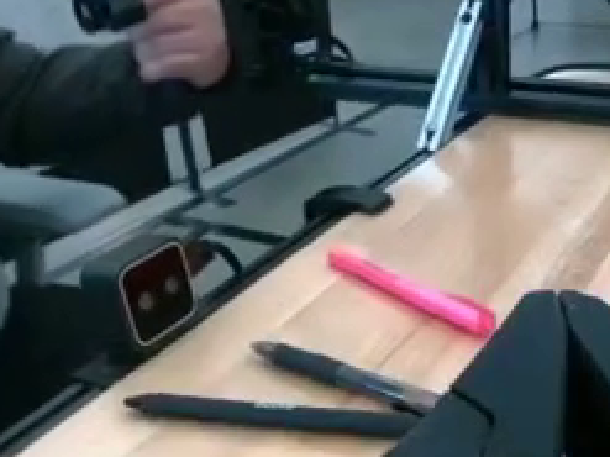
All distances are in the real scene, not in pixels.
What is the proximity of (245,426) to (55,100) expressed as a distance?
0.337 meters

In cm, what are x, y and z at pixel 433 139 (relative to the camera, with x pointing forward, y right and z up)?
(67.2, 10.9, 7.5)

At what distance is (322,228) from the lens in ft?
1.814

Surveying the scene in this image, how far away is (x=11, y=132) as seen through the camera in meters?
0.626

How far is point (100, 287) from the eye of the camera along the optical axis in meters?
0.416

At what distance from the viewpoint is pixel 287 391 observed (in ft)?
1.285

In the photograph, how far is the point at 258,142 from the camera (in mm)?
3093

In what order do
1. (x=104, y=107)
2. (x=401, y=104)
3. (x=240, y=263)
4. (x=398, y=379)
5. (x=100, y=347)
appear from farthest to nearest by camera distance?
(x=401, y=104)
(x=104, y=107)
(x=240, y=263)
(x=100, y=347)
(x=398, y=379)

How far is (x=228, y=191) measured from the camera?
113.54 inches

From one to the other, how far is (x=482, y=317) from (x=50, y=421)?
8.18 inches

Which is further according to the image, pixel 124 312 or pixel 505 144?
pixel 505 144

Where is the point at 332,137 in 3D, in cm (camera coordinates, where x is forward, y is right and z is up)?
(331.2, 12.0, 37.4)

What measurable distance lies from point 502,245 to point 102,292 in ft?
0.768

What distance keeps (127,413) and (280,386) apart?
6.8 cm

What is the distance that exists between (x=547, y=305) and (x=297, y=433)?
279 mm

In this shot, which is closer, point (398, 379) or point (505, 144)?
point (398, 379)

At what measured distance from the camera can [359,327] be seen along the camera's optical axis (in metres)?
0.433

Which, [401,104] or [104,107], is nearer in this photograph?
[104,107]

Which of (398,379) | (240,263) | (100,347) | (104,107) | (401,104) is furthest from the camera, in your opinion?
(401,104)

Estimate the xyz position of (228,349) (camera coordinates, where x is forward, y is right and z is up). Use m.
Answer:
(0.430, -0.036, -0.061)

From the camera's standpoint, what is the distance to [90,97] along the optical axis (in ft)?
1.996

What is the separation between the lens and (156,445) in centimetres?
36.9

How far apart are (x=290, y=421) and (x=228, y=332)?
0.093 m
